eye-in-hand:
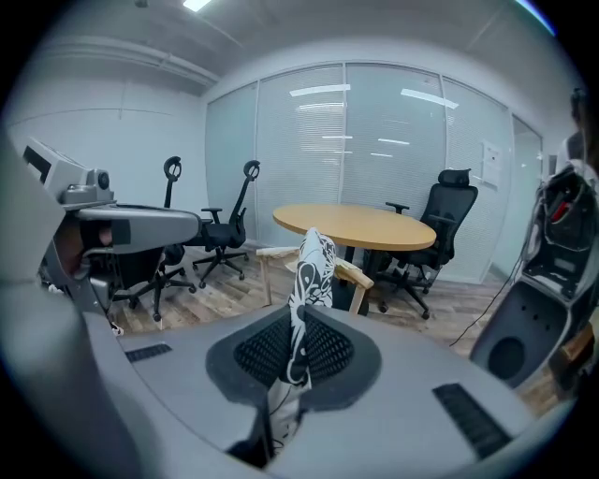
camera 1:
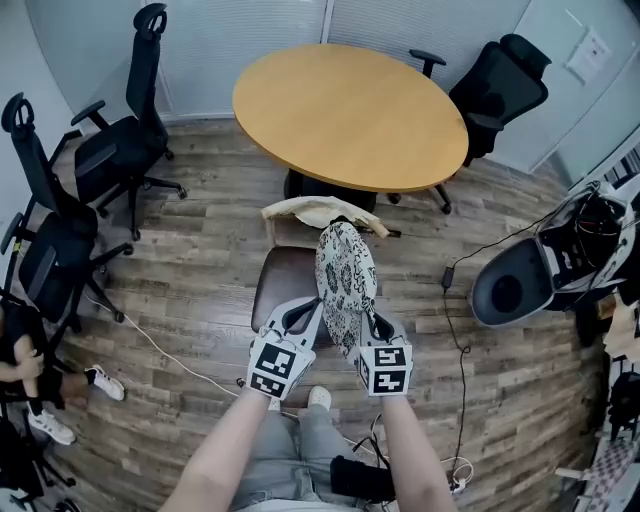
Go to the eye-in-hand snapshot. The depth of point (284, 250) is 48 centimetres.
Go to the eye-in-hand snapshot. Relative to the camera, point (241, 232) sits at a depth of 132 centimetres.
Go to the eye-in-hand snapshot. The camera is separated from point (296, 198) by 164 centimetres.
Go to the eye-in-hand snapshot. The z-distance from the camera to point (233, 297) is 108 centimetres.
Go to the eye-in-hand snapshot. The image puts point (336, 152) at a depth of 131 centimetres.
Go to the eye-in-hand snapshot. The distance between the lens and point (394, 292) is 103 centimetres.
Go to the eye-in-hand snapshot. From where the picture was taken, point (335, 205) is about 126 centimetres away.
